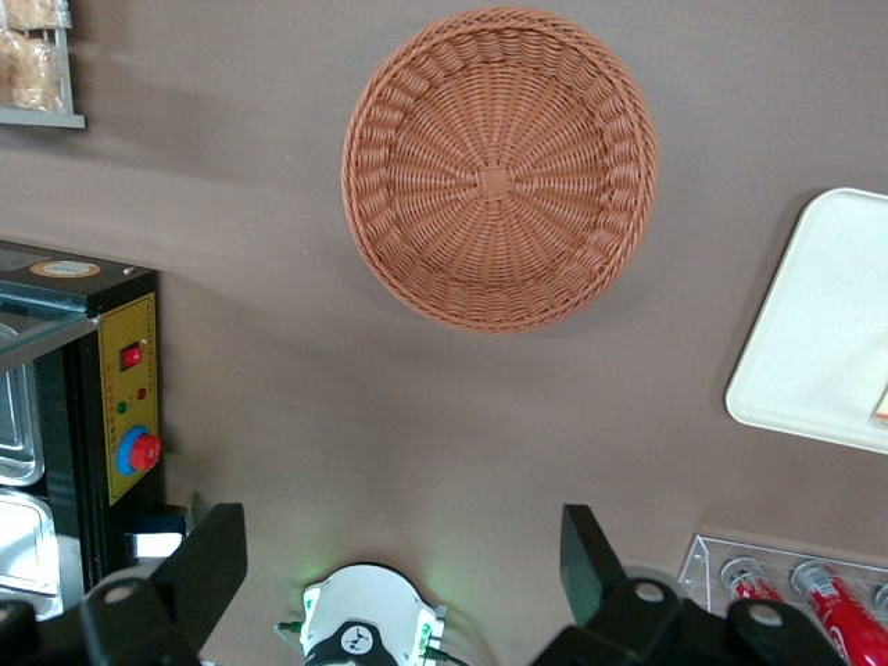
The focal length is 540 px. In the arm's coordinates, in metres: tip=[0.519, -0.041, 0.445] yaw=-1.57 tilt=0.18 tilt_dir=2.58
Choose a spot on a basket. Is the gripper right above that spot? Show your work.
Basket: at (501, 156)
Spot straight below the gripper: (472, 263)
Error right in the picture ≈ 0.028 m
Error up in the picture ≈ 0.108 m
Picture right, in the arm's axes = (cos(yaw), sin(yaw)) = (cos(-1.57), sin(-1.57)) = (0.001, -1.000)
Picture up, in the arm's axes = (-sin(yaw), cos(yaw)) = (1.000, 0.001)
Move = error right * picture right + error up * picture up = 0.028 * (0.001, -1.000) + 0.108 * (1.000, 0.001) = (0.108, -0.028) m
Goal = tip + move = (0.519, -0.041) + (0.108, -0.028) = (0.627, -0.069) m
Length of the move = sqrt(0.108^2 + (-0.028)^2) = 0.112 m
Lined up (within 0.02 m)? 0.112 >= 0.02, so no
